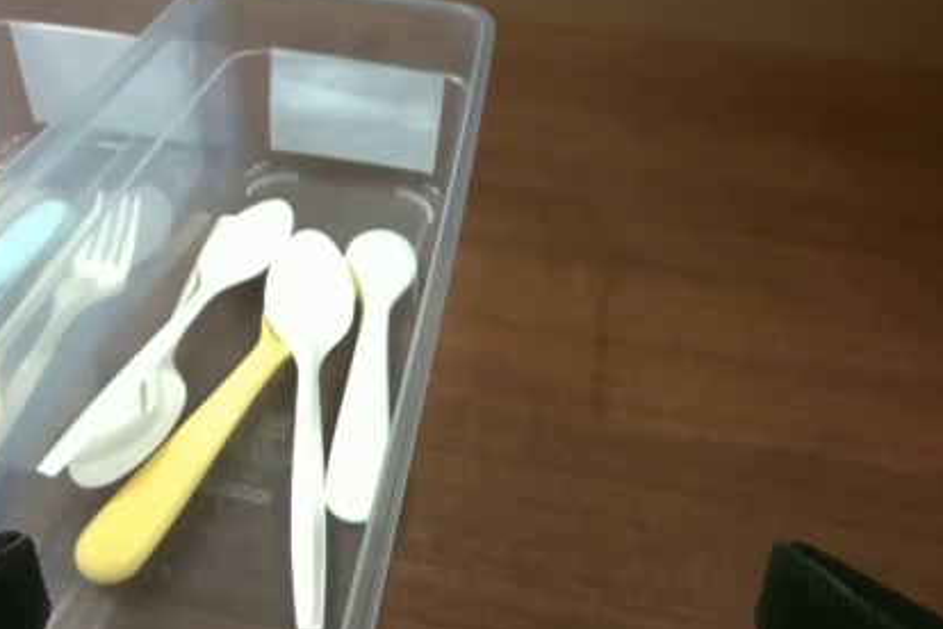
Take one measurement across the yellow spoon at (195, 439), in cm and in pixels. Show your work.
True span: about 10.8 cm
Endpoints: (90, 577), (276, 335)
Apparent span = sqrt((276 - 90)^2 + (577 - 335)^2) = 305 px
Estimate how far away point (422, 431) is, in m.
0.287
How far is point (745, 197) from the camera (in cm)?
42.1
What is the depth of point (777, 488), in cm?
27.8
